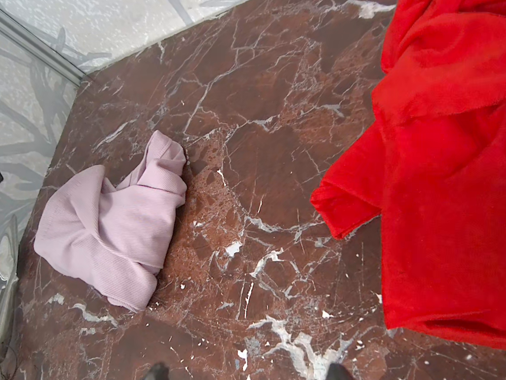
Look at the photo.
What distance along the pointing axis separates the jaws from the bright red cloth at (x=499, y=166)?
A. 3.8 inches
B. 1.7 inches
A. 3.8 inches
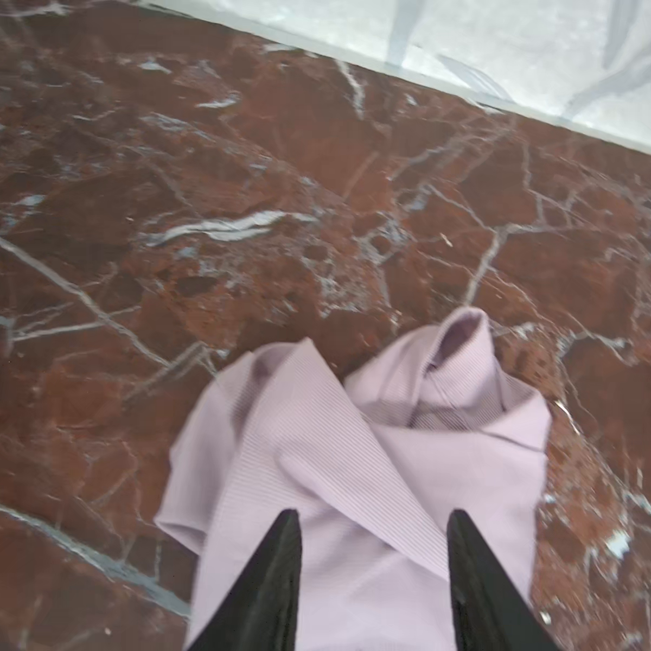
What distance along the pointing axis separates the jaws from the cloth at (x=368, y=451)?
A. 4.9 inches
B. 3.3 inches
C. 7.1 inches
B. 3.3 inches
